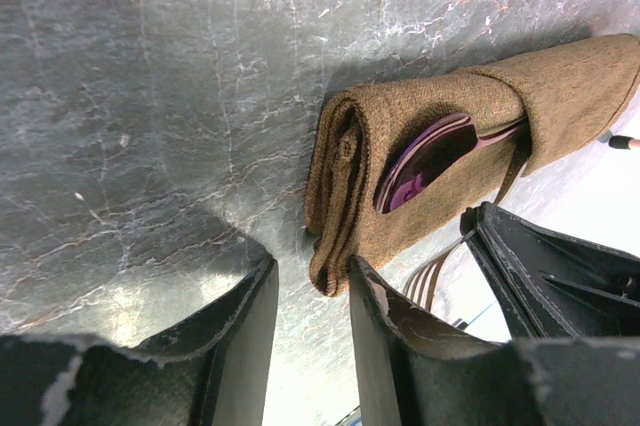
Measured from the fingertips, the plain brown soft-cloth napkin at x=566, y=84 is 144 millimeters away.
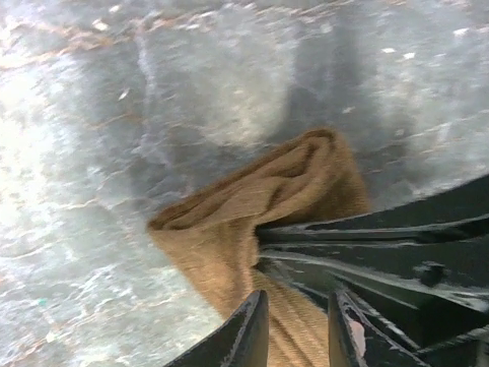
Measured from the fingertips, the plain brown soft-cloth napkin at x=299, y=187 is 45 millimeters away.
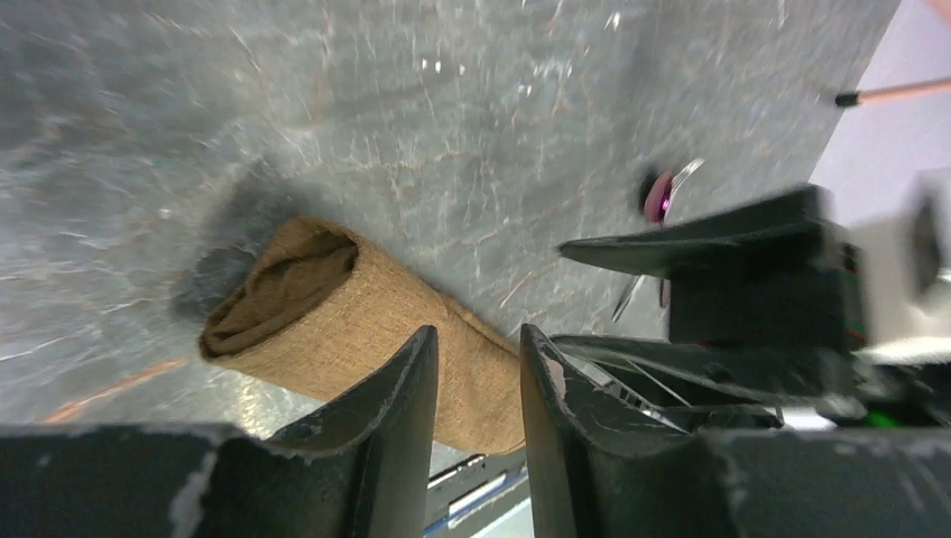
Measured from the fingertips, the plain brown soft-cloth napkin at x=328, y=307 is 62 millimeters away.
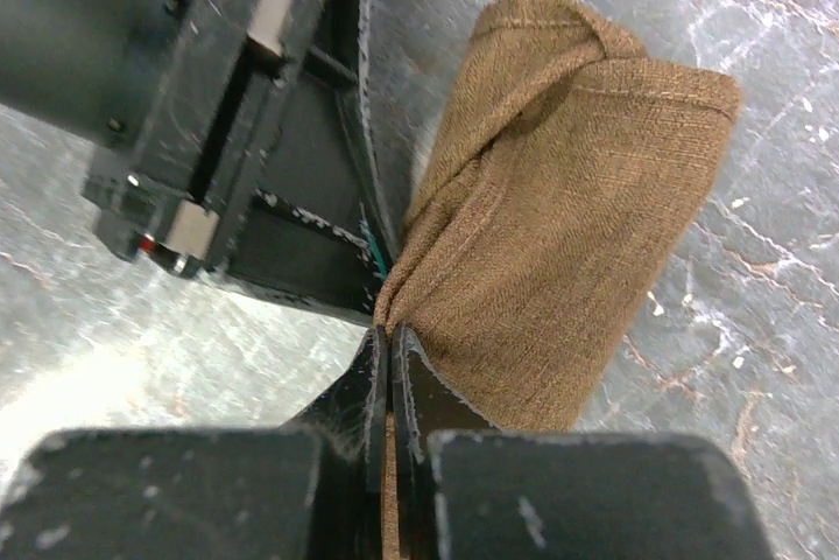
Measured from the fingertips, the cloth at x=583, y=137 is 82 millimeters away.
